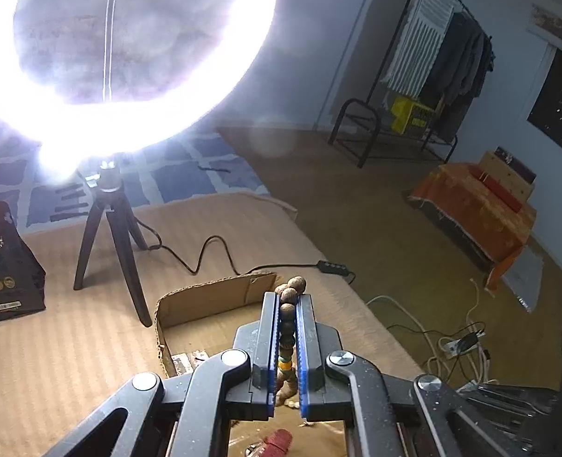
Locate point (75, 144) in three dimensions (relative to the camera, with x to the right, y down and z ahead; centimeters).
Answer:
(-17.6, -7.2, 19.1)

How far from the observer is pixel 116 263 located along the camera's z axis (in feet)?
1.226

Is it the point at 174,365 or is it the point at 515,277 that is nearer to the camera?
the point at 174,365

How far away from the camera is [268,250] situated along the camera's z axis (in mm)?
490

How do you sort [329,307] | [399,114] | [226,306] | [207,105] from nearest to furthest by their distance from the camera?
[207,105]
[226,306]
[329,307]
[399,114]

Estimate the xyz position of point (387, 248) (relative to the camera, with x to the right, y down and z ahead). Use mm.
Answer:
(463, 86, 1189)

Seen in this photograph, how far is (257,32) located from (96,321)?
0.368 m

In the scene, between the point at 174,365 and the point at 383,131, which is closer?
the point at 174,365

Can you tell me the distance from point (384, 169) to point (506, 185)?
2.846 ft

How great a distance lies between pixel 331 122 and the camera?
2.135 meters

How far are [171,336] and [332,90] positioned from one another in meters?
2.050

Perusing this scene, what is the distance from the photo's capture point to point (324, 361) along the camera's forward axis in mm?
79

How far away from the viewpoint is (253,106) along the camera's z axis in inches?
67.67

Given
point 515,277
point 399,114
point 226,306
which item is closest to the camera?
point 226,306

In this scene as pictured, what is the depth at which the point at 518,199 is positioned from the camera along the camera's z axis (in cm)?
127.9

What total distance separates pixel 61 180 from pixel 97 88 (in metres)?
0.438

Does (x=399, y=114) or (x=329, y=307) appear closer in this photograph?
(x=329, y=307)

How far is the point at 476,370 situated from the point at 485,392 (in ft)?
2.950

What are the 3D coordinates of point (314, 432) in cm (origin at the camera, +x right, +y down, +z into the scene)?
(3.8, 23.2, 26.4)

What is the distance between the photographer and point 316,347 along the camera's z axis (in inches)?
3.30

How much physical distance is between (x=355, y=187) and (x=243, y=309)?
1.297 meters

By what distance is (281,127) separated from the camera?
1947 mm

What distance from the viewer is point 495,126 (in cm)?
196.0
